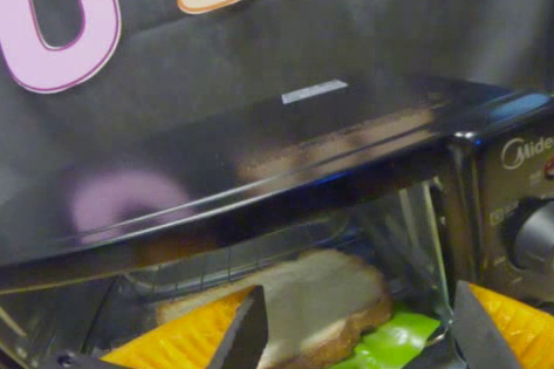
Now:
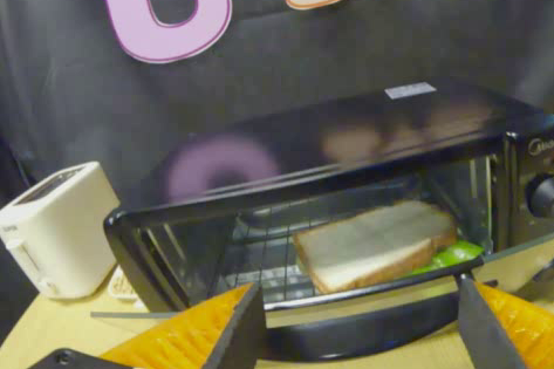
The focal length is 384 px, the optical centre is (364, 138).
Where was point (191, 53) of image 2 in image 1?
[82, 78]
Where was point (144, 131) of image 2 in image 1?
[46, 172]
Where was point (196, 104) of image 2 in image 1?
[93, 137]
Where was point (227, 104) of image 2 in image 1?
[127, 134]
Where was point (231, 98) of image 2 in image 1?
[130, 127]
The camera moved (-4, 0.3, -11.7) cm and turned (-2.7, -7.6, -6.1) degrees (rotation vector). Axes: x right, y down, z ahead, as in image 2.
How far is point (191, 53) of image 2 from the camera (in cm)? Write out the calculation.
Match in image 1: (82, 78)
Lens distortion: too large to triangulate
Depth: about 62.7 cm
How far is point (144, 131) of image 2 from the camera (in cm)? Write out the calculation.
Match in image 1: (46, 172)
Lens distortion: too large to triangulate
Depth: about 66.2 cm
